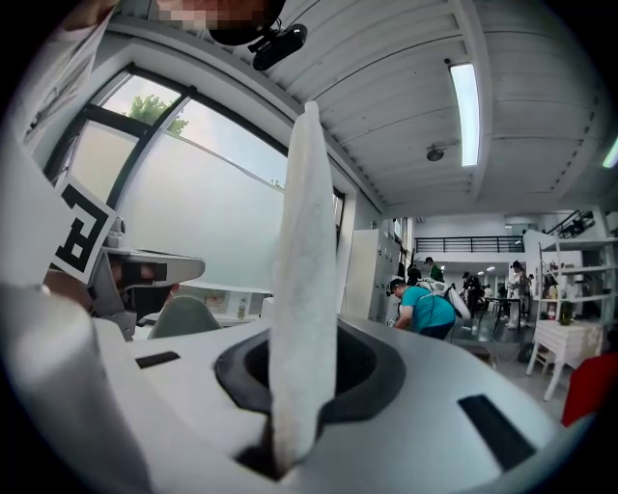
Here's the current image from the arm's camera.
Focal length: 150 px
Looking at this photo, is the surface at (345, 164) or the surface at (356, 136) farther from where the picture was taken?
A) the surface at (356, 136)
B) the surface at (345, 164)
B) the surface at (345, 164)
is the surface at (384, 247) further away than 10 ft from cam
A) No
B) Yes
A) No
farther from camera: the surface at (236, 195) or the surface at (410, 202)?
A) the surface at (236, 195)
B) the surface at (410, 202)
B) the surface at (410, 202)
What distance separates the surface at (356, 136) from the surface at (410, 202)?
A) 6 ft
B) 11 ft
A) 6 ft
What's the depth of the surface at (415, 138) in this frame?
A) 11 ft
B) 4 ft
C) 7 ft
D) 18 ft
B) 4 ft
